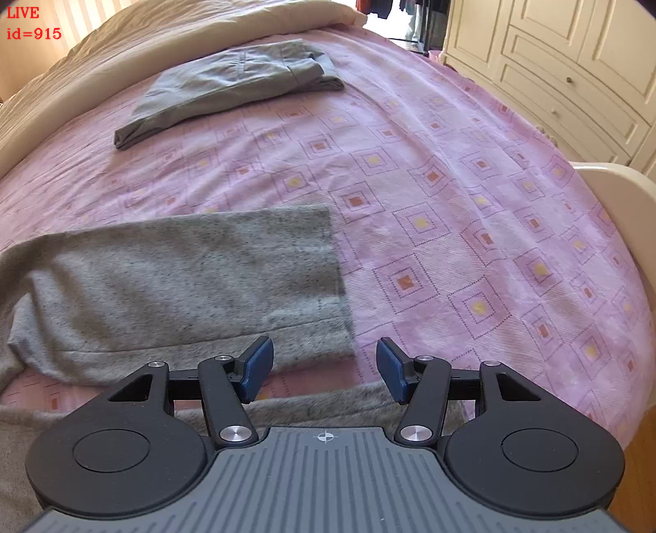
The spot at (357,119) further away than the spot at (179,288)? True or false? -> true
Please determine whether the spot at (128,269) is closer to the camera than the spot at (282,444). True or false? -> false
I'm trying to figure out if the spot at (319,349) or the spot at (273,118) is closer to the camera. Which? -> spot at (319,349)
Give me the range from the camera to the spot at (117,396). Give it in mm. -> 66
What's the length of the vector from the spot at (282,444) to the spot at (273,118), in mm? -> 362
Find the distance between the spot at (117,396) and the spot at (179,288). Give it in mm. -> 160
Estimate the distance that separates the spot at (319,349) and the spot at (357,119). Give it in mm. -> 273
